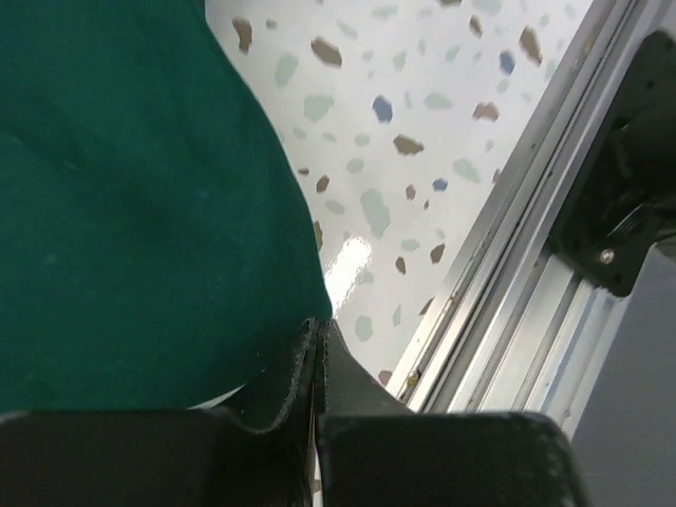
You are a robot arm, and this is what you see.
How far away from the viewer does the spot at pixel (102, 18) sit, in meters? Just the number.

0.146

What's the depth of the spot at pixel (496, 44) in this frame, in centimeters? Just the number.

27.3

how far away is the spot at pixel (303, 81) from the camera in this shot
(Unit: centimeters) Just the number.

23.2

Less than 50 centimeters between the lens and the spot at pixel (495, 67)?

Yep.

